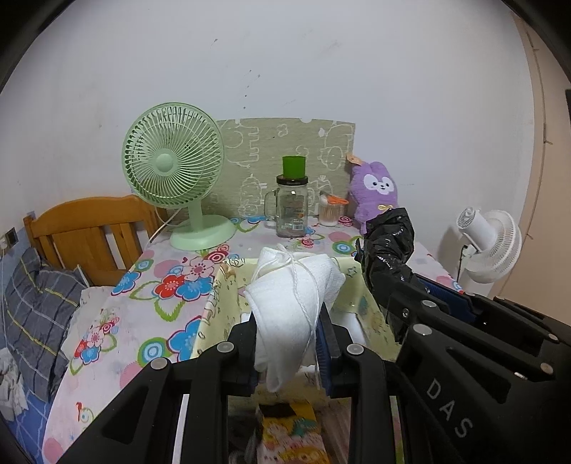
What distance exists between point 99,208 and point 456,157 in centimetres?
125.3

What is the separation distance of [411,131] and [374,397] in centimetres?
72.4

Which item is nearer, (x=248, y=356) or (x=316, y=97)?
(x=248, y=356)

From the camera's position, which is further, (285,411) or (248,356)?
(285,411)

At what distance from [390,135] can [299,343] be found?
66.2 centimetres

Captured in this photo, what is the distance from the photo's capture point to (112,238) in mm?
616

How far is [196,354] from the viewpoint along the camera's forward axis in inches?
5.53

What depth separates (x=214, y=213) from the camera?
63.7cm

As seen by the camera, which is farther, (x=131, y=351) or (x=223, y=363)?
(x=131, y=351)

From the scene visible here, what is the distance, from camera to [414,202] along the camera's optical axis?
25.87 inches

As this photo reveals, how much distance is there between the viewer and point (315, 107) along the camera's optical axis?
20.61 inches

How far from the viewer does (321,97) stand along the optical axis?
0.510m

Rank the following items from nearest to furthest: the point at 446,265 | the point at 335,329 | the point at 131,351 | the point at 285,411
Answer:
the point at 335,329, the point at 285,411, the point at 131,351, the point at 446,265

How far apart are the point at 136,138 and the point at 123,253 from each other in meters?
0.498

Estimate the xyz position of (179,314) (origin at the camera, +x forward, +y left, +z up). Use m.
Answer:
(0.296, 0.166, -0.125)

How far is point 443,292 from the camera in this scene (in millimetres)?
99

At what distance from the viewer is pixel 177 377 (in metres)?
0.058

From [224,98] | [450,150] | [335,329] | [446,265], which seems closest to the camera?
[335,329]

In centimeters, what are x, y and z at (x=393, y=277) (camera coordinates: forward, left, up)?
(11.4, -6.2, -2.5)

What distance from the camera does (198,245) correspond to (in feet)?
1.555

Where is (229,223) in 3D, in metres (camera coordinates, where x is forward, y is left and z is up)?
(0.559, 0.145, 0.023)

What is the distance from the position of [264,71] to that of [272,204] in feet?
1.252

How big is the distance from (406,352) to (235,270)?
0.232m
